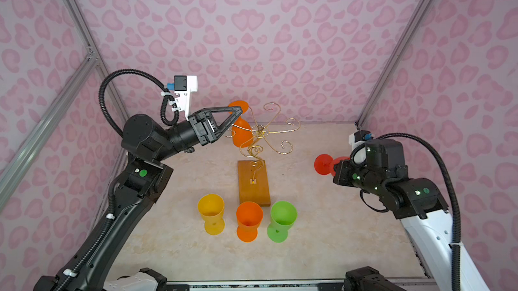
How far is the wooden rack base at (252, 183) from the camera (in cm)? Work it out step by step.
Edge pixels: (238, 184), (267, 182)
Physical span ≈ 12.2 cm
Apparent span = √((267 - 238)² + (184 - 182)²) = 29 px
Focal length ≈ 240 px
Depth = focal length · physical span / apparent span = 240 · 12.2 / 29 = 101.0 cm
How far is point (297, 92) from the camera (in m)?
1.128
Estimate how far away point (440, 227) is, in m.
0.416
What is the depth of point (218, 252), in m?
0.844
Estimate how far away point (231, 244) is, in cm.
85.9
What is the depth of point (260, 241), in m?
0.864
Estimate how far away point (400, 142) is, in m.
0.490
